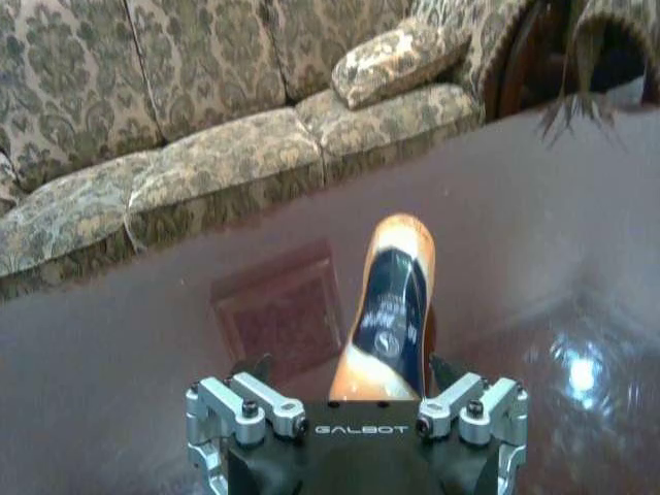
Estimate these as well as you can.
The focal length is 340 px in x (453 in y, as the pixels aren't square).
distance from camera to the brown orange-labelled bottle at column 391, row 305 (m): 0.244
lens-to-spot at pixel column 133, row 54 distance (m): 1.319
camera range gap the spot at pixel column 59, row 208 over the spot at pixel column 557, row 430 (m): 0.768
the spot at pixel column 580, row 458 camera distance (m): 0.232
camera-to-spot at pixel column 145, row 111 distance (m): 1.351
